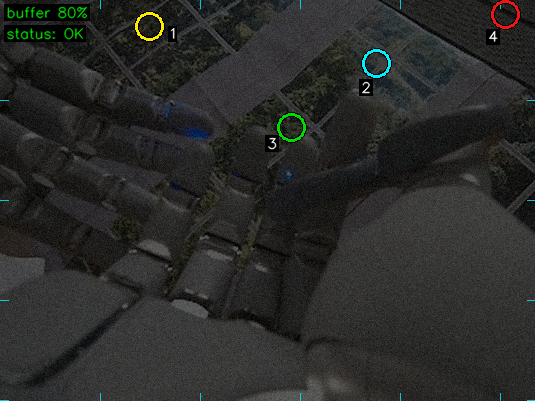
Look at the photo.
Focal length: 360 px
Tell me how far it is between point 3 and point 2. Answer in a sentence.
The vector from point 3 to point 2 has a length of 20.2cm.

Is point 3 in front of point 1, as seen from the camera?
yep

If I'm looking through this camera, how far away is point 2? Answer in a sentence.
Looking through the camera, point 2 is about 69.4cm away.

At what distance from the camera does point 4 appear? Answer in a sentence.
The camera sees point 4 at a depth of 127.7cm.

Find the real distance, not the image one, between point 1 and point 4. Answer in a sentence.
The straight-line distance between point 1 and point 4 is 121.7cm.

